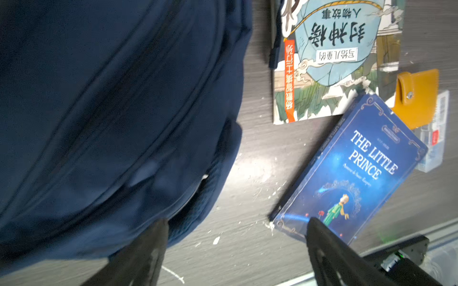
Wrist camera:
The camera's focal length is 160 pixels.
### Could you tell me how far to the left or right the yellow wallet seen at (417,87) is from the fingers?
260 mm right.

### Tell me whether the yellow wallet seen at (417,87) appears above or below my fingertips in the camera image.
Above.

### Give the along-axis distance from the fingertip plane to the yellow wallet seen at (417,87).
About 164 mm.

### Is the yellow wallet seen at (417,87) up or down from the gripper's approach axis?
Up.

